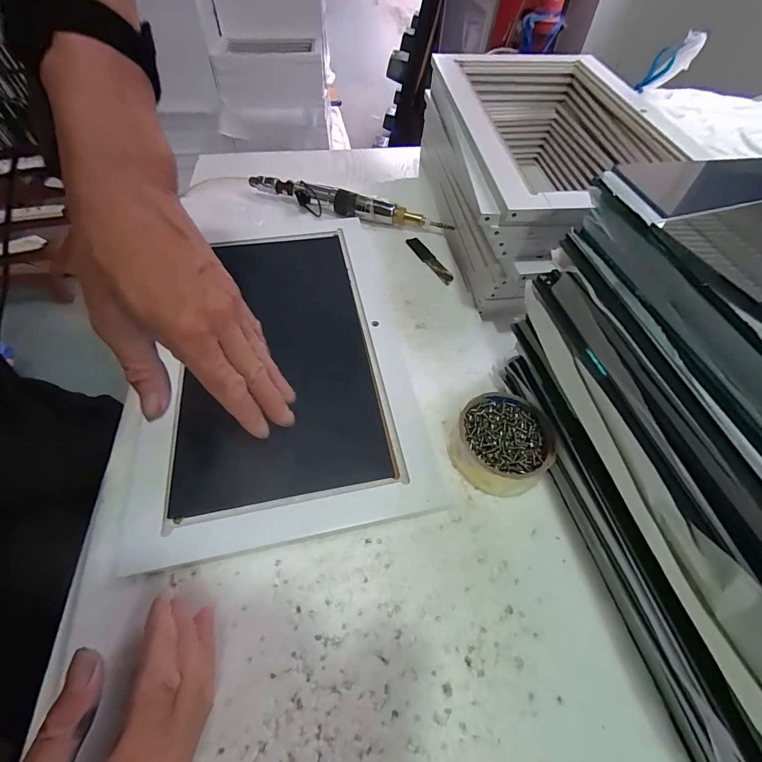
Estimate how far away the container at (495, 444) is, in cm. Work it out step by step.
Opposite edges: (448, 444), (555, 444)
Actual span parallel to the image plane: about 9.6 cm
Apparent span = 555 - 448 = 107 px
Focal length: about 370 px
Depth = focal length * actual span / apparent span = 370 * 9.6 / 107 = 33.2 cm
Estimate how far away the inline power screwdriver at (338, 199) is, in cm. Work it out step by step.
Opposite edges: (257, 190), (453, 226)
Actual span parallel to the image plane: about 29.8 cm
Apparent span = sqrt((453 - 257)^2 + (226 - 190)^2) = 199 px
Depth = focal length * actual span / apparent span = 370 * 29.8 / 199 = 55.4 cm
